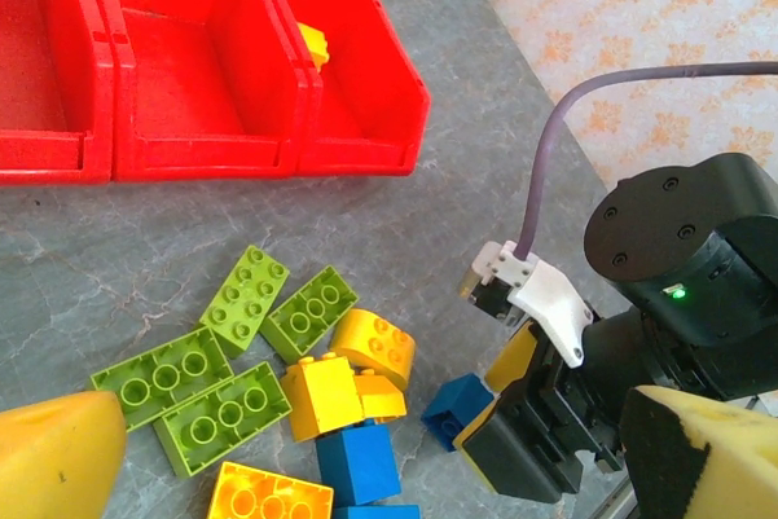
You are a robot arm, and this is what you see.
Moving the center of a region of interest from the blue brick at (356, 457) over to the green lego at (206, 426), is the horizontal move to the right or left? left
Is pulling the blue brick at (356, 457) to the left in the photo a way to move it away from the green lego at (206, 426)? no
